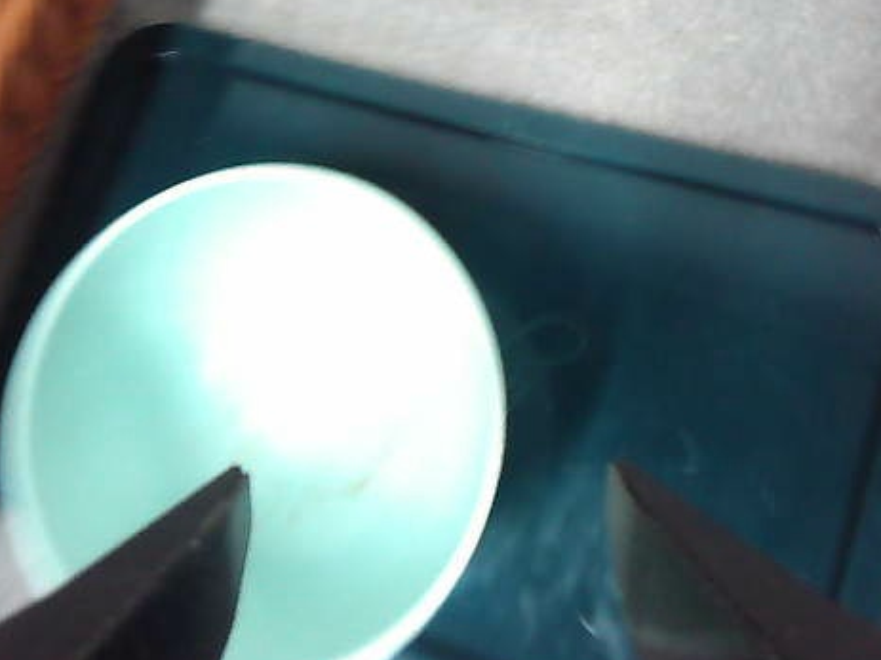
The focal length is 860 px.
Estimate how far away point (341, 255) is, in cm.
24.2
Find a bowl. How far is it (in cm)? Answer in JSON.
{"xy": [271, 318], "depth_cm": 25.6}
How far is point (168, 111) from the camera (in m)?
0.283
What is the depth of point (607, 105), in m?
0.256
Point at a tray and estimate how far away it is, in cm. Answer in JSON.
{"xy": [727, 322], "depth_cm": 23.5}
